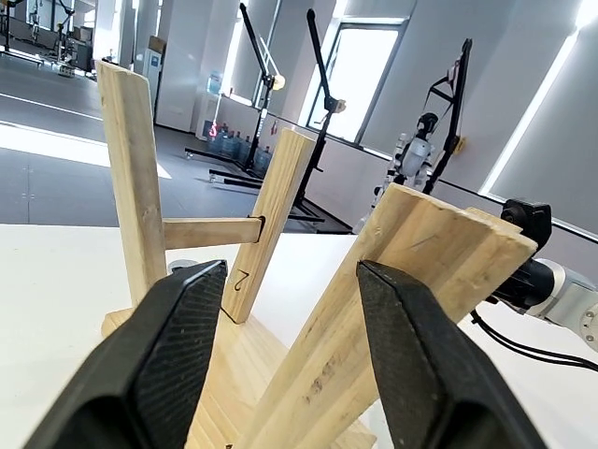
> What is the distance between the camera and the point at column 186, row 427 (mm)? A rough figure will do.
Estimated at 70 mm.
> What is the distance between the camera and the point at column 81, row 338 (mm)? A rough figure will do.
Estimated at 270 mm.
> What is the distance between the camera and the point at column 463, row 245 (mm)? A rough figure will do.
Estimated at 89 mm.
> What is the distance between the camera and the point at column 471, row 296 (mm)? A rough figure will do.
Estimated at 92 mm.
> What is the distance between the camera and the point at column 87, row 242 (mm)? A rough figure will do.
Estimated at 400 mm.
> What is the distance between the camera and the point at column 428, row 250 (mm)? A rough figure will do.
Estimated at 94 mm.
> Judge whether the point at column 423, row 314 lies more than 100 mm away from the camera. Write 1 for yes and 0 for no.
0
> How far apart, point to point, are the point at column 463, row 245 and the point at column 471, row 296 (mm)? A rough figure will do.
Around 18 mm.
